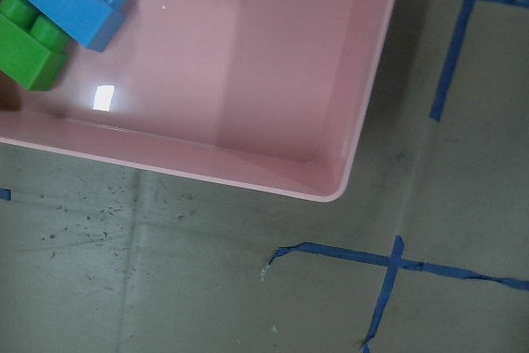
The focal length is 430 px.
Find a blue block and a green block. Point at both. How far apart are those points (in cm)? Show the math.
Blue block: pixel (88, 14), depth ≈ 33.6 cm
Green block: pixel (17, 39), depth ≈ 34.4 cm
Offset across the image ≈ 6.2 cm
Depth offset = 34.4 - 33.6 = 0.8 cm
Straight-line distance = √(offset across the image² + depth offset²) = √(6.2² + 0.8²) = 6.3 cm
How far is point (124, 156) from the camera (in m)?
0.306
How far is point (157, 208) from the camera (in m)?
0.409
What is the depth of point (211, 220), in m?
0.409
